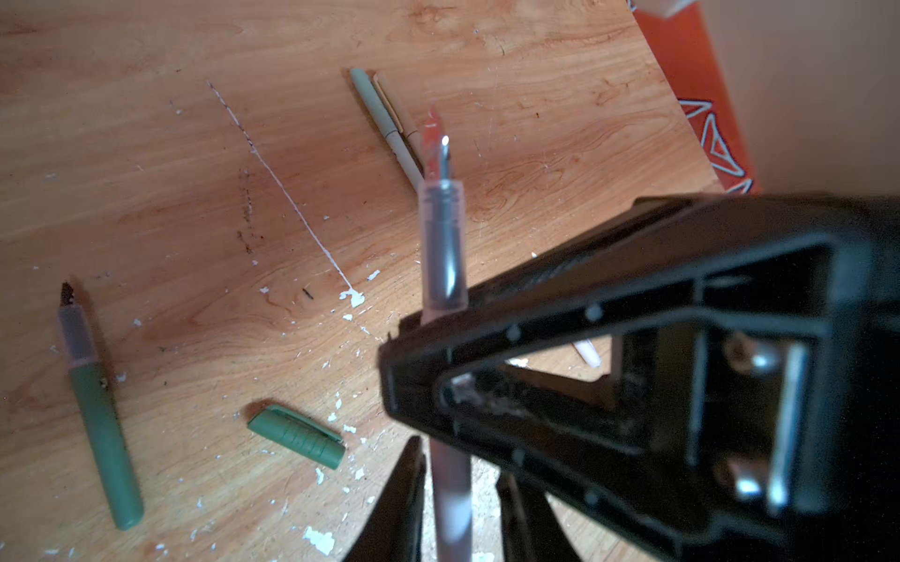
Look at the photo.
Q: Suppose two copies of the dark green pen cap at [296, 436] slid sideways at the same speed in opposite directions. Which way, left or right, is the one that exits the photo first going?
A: left
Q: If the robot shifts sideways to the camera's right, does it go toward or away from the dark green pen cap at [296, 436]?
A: away from
